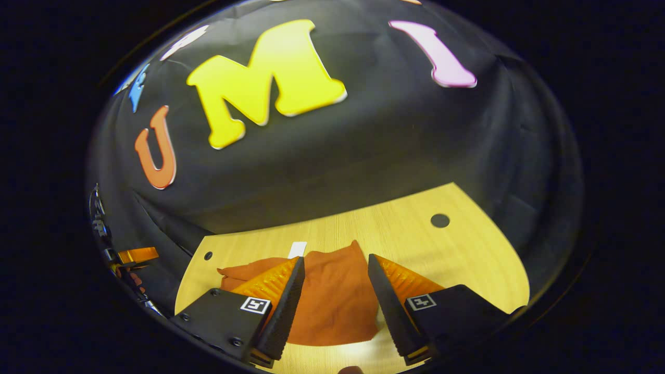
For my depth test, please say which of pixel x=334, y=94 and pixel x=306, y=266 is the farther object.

pixel x=306, y=266

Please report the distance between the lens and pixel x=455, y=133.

12.9 in

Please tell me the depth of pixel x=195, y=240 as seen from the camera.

21.9 in

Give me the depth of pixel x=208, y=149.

12.1 in

